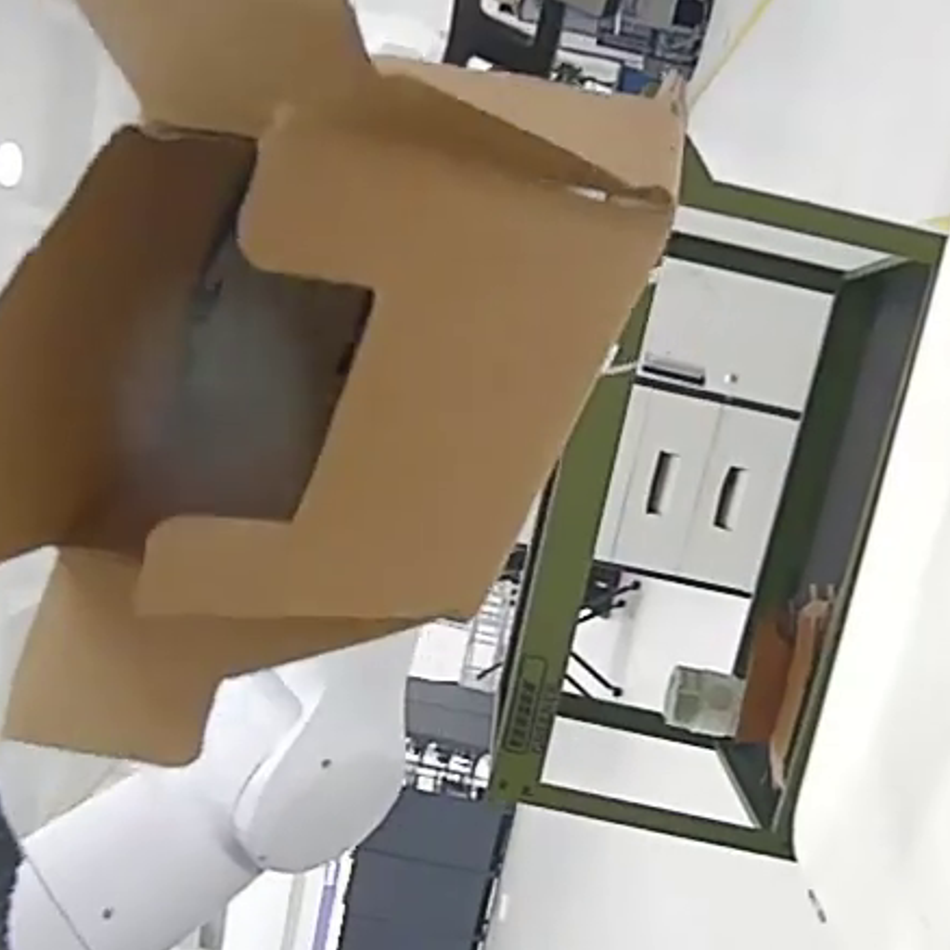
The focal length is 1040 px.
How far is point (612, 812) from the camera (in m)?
1.122
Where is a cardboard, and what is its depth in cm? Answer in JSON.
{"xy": [276, 389], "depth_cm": 18.0}
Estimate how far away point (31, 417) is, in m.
0.156
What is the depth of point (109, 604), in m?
0.188
